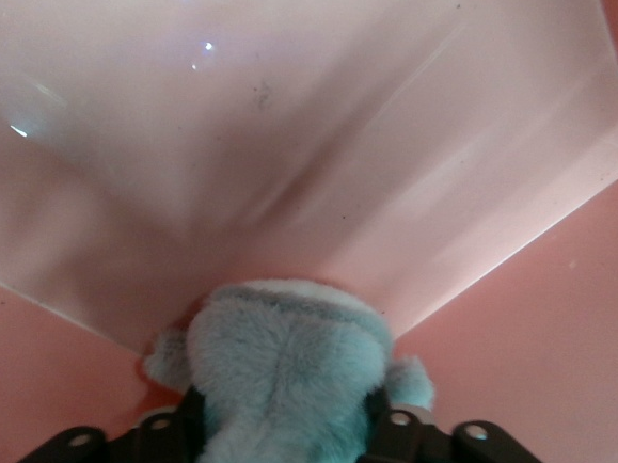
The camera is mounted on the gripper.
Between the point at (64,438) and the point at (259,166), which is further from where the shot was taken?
The point at (259,166)
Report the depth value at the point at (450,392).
0.176 m
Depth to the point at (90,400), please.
0.153 m
